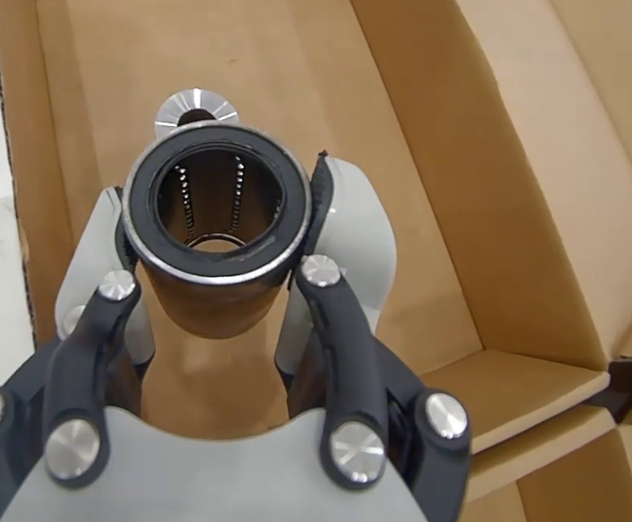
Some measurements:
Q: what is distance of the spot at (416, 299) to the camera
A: About 23.0 cm
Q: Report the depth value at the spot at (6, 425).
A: About 6.2 cm
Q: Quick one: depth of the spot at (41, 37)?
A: About 17.0 cm
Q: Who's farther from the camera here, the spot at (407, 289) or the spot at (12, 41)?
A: The spot at (407, 289)
